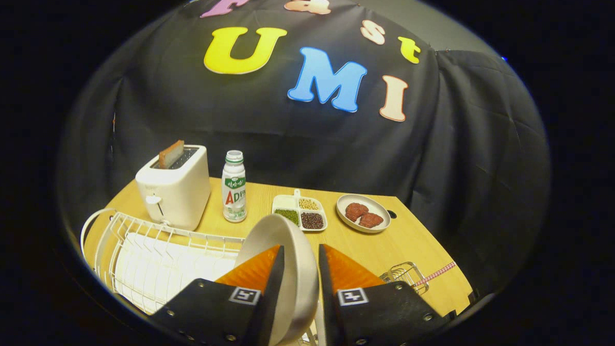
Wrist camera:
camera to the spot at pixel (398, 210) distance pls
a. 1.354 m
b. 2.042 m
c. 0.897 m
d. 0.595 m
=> d
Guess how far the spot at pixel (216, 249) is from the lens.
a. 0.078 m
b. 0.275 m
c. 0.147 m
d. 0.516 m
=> b
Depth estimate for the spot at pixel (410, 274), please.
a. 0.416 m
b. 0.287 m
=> b
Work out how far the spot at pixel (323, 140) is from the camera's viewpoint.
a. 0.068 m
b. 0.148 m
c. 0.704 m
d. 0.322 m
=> c
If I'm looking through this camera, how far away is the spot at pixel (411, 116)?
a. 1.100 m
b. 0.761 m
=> b
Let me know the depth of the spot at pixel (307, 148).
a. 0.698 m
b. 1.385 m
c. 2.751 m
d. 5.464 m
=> a
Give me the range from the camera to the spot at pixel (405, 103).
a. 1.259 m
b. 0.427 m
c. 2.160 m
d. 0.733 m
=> d
